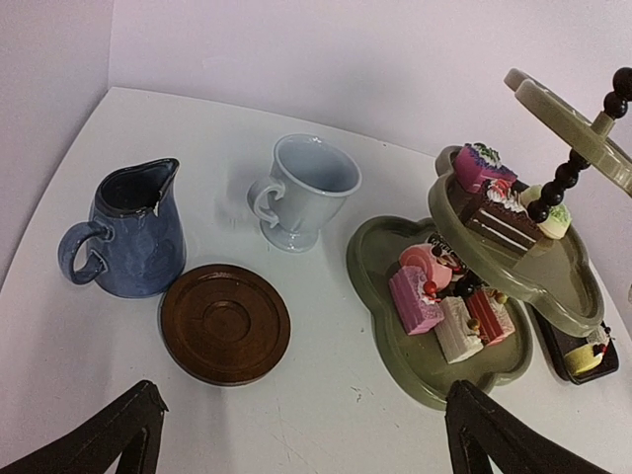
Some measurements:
**Question:** What's the minimum gripper opening that fits around the pale mug at <306, 188>?
**Answer:** Approximately 0.074 m.

**Question:** how long is the thing, the pale mug at <306, 188>
**Answer:** Approximately 0.117 m.

**Question:** Let me know the depth of the dark blue mug at <128, 232>.
**Answer:** Approximately 0.216 m.

